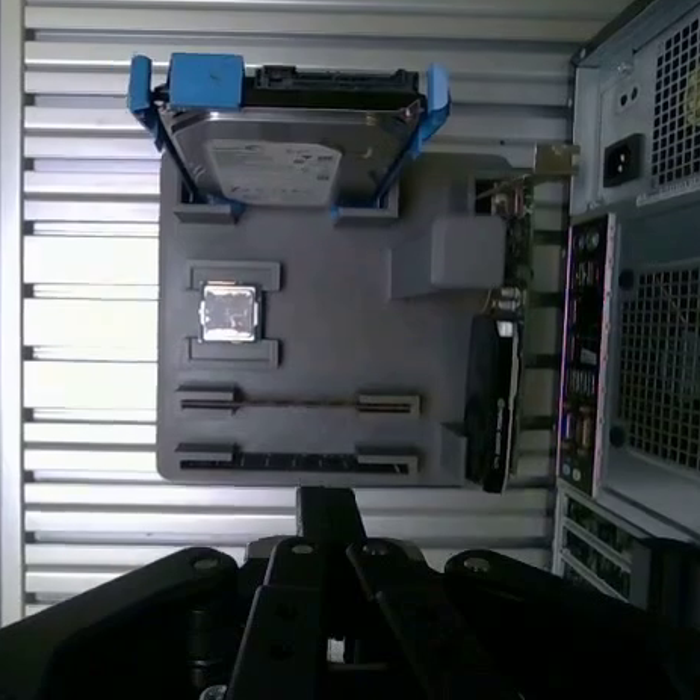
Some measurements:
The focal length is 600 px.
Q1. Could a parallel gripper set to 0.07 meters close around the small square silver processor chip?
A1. yes

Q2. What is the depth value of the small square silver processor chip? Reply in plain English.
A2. I'd say 0.357 meters.

